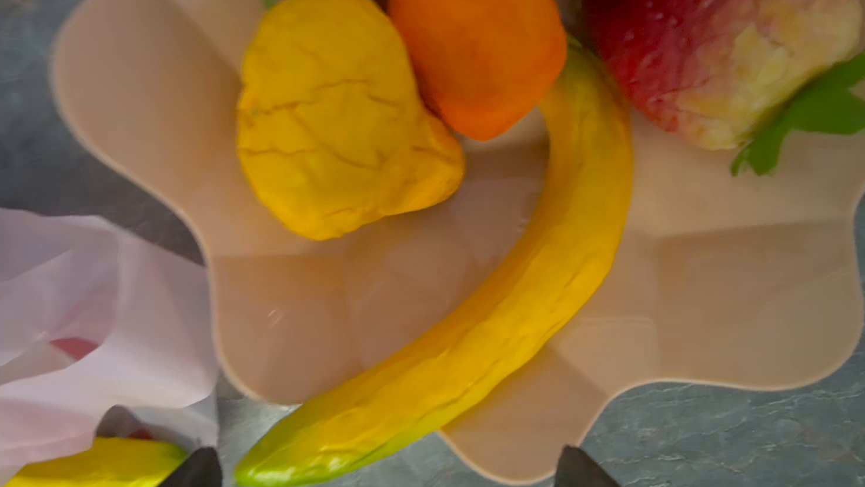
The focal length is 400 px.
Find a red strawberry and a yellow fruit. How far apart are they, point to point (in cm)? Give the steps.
Red strawberry: at (731, 13), depth ≈ 10.7 cm
Yellow fruit: at (347, 153), depth ≈ 10.6 cm
Gap across the image ≈ 10.9 cm
Depth gap = 10.7 - 10.6 = 0.1 cm
Distance = √(gap across the image² + depth gap²) = √(10.9² + 0.1²) = 10.9 cm
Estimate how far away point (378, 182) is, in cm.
11.3
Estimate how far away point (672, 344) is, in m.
0.142
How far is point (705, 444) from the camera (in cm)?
20.7
